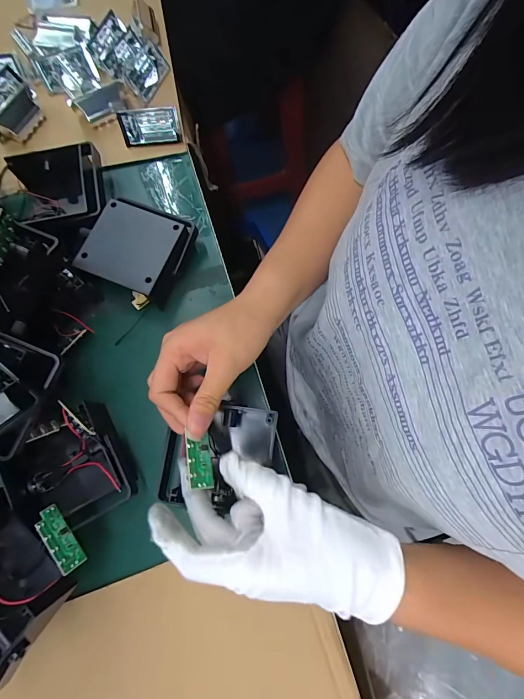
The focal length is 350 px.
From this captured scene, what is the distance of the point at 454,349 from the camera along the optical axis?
0.193 metres

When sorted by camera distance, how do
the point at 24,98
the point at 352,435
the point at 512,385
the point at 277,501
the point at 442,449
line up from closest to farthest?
the point at 512,385 → the point at 442,449 → the point at 277,501 → the point at 352,435 → the point at 24,98

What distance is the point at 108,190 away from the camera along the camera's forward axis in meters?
0.407

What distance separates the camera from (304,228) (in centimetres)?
33.0

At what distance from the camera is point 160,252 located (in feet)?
1.100

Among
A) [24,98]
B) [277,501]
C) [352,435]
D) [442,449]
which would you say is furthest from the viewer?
[24,98]

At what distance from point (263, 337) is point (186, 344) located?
0.058m

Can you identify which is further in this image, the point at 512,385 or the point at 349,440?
the point at 349,440

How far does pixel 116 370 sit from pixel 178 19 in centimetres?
68.1

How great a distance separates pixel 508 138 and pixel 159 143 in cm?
37.1

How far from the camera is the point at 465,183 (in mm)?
172

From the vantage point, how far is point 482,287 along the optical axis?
178mm

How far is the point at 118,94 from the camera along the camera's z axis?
42.4 cm

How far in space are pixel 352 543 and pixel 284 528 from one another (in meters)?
0.042

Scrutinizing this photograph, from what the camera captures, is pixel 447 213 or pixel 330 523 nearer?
pixel 447 213

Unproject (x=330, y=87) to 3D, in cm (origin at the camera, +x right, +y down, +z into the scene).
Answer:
(17.0, -65.5, 87.8)

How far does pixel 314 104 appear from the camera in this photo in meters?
0.911

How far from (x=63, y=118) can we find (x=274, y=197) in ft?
2.559

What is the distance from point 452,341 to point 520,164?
0.087m

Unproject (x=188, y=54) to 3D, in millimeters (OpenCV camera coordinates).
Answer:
(-143, -571, 681)

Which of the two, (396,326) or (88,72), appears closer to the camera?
(396,326)

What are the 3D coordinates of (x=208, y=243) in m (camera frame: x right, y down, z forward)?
(-0.058, -0.115, 0.381)

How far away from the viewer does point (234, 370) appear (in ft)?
0.851
